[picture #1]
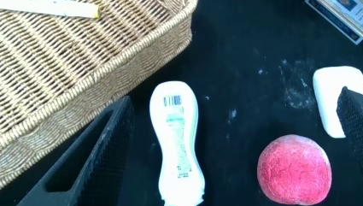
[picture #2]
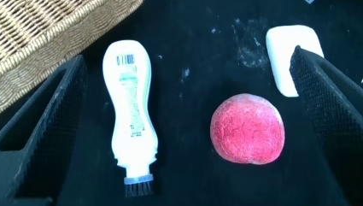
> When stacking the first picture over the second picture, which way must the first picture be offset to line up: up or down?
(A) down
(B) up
(B) up
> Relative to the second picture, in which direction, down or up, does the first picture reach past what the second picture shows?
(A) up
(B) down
(A) up
